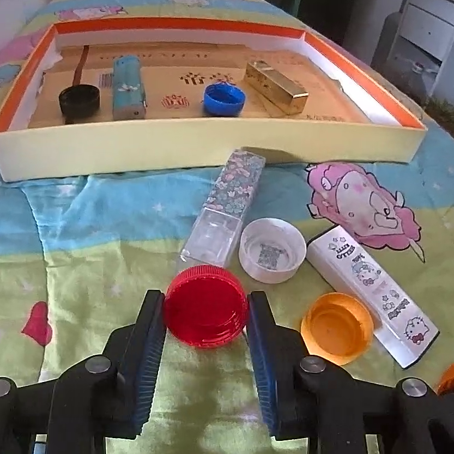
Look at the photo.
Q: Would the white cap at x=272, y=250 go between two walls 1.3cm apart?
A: no
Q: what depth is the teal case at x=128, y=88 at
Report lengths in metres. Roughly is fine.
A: 0.23m
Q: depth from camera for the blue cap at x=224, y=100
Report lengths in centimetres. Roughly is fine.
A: 25cm
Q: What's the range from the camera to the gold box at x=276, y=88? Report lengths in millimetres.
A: 254mm
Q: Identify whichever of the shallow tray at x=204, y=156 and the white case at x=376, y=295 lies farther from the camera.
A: the shallow tray
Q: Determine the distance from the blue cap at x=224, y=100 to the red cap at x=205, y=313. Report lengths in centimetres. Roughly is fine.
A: 18cm
